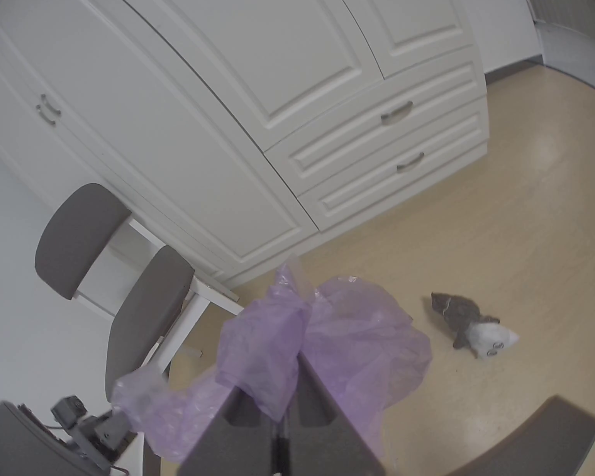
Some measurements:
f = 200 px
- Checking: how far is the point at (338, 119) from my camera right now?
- 500 mm
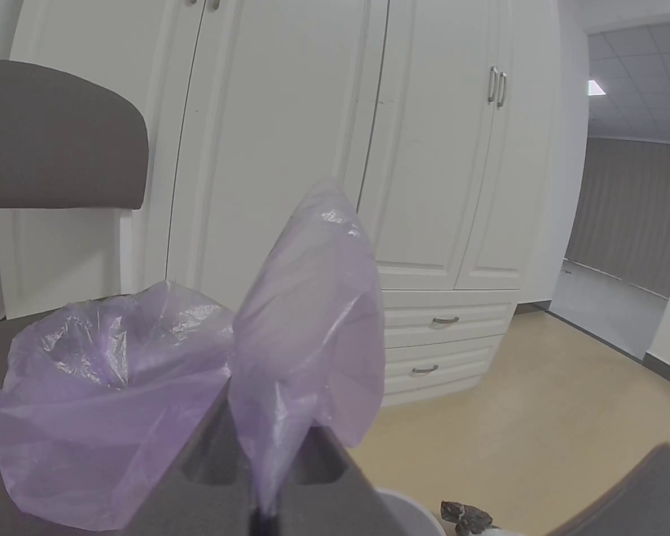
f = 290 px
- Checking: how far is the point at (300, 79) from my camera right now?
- 509 mm
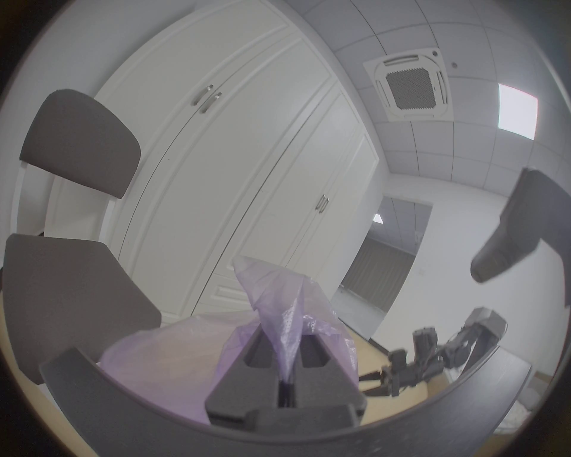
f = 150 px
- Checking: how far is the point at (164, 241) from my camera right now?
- 505 mm
